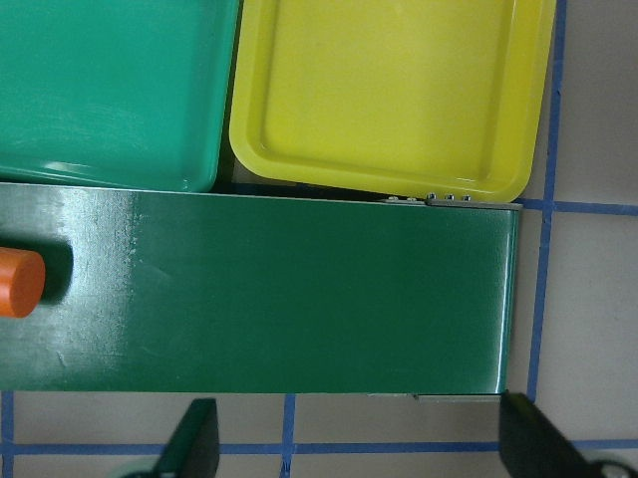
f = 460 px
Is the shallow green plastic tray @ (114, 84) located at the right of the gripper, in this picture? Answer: no
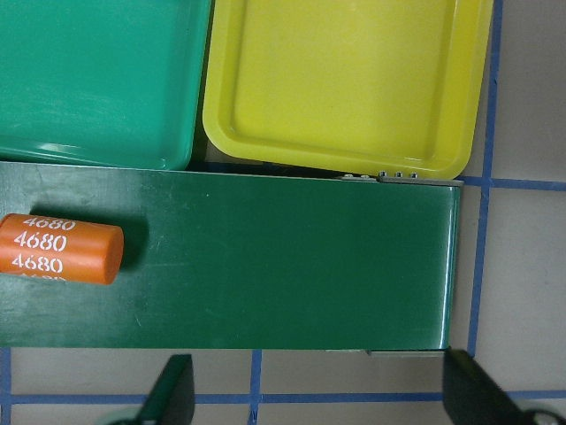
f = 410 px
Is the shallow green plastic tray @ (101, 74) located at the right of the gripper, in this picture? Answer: no
